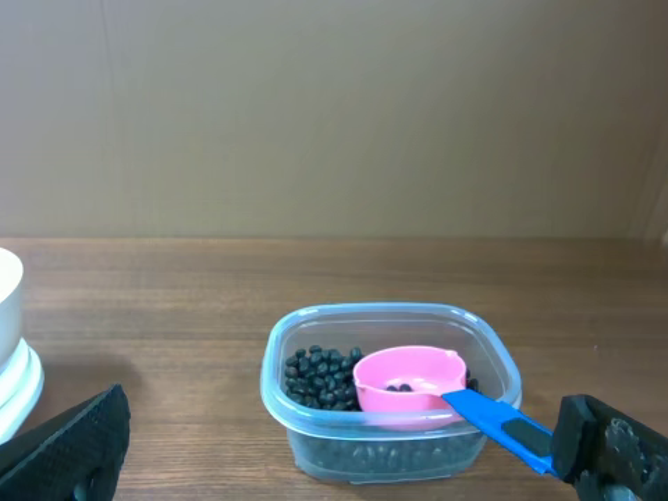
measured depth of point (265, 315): 46.1 cm.
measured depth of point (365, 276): 54.0 cm.
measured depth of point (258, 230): 63.3 cm.
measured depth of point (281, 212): 62.3 cm.
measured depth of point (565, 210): 64.3 cm.
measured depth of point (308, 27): 52.4 cm.
